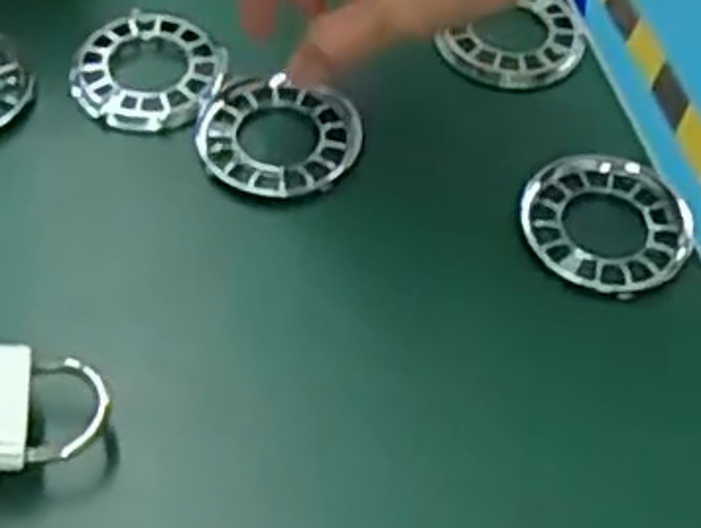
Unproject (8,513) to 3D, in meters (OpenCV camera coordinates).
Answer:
(-0.104, 0.076, 0.362)

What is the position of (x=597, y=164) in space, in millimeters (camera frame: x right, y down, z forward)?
(90, -36, 443)

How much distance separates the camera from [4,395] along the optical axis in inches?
13.87

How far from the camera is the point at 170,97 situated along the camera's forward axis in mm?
445

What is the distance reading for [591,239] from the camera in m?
0.426

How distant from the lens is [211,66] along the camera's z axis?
1.497ft

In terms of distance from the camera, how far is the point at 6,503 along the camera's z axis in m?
0.363

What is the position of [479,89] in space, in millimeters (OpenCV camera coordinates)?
(49, -67, 465)

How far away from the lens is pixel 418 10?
359mm

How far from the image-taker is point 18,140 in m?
0.435

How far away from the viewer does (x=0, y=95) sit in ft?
1.460

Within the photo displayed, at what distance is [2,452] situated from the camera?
34.1 centimetres
